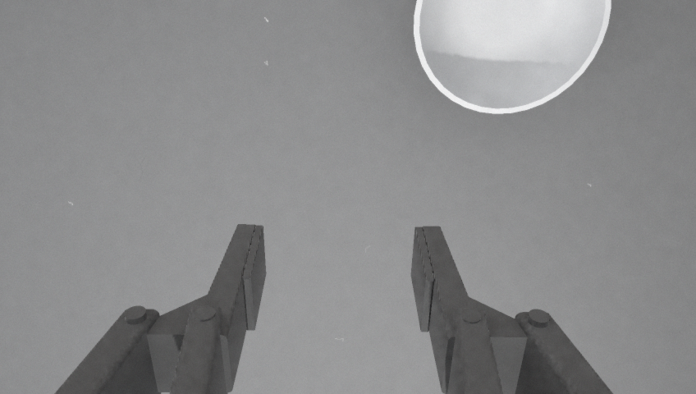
[request] how far away is the point at (70, 184) from the bowl seen at (507, 48)
Give it in metres. Leave out the unit.
[reply] 0.285
[request] Could you estimate how far the point at (187, 90) is from the camera? Give it in metres. Leave out the unit.
[reply] 0.339
[request] What's the length of the vector from the point at (81, 224) to the point at (88, 341)? Give it in metres. Leave out the unit.
[reply] 0.105
